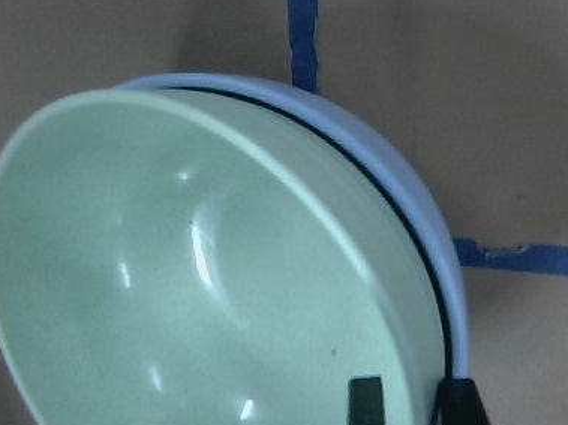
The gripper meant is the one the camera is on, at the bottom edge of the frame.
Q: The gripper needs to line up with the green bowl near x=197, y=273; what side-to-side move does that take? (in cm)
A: Left 6.5 centimeters.
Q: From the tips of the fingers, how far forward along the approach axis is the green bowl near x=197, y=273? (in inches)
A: 2.8 inches.
